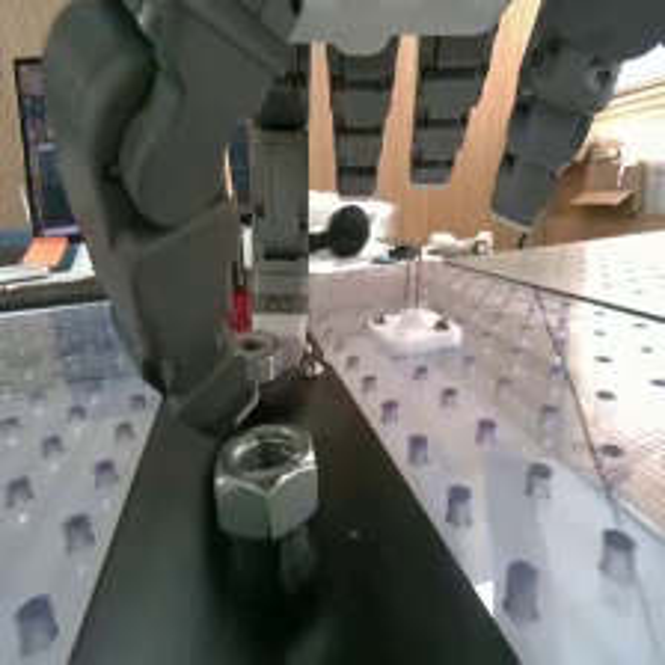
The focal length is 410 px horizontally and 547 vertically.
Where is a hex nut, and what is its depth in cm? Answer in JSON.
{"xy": [265, 479], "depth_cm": 7.2}
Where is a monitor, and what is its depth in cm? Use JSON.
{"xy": [48, 209], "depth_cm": 94.2}
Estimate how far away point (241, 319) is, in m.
0.199
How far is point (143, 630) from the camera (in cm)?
6.9
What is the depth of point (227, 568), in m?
0.080
